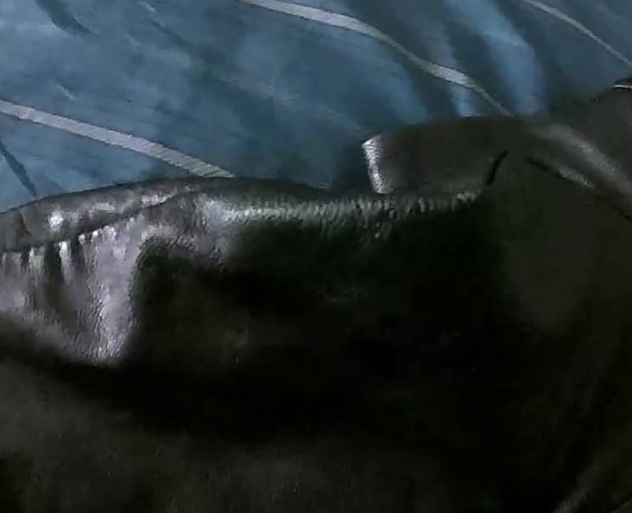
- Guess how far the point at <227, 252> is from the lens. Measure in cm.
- It's about 10.5 centimeters away.
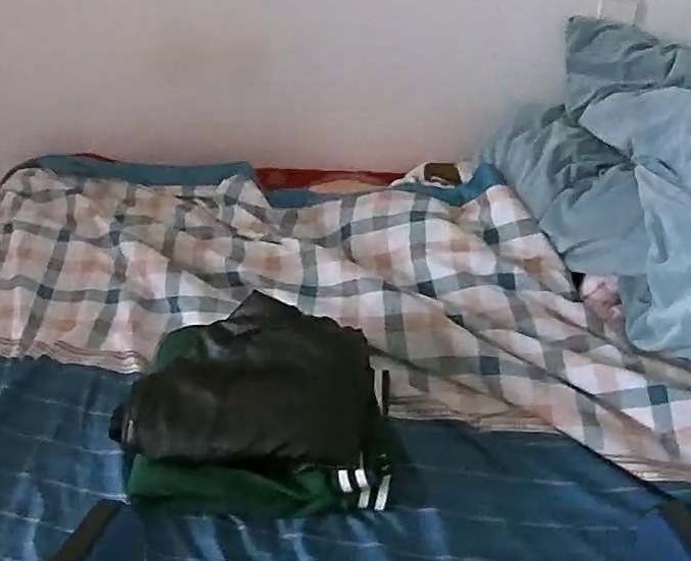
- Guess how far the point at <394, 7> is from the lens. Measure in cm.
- It's about 106.0 centimeters away.
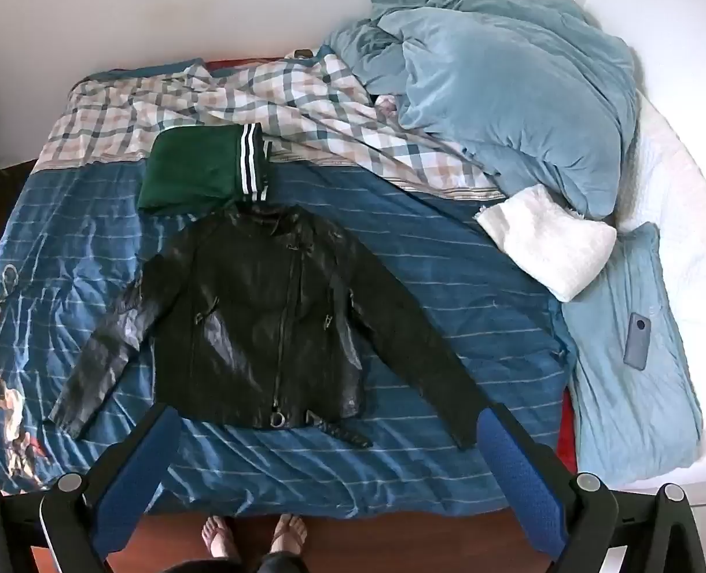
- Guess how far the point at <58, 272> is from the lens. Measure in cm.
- It's about 60.8 centimeters away.
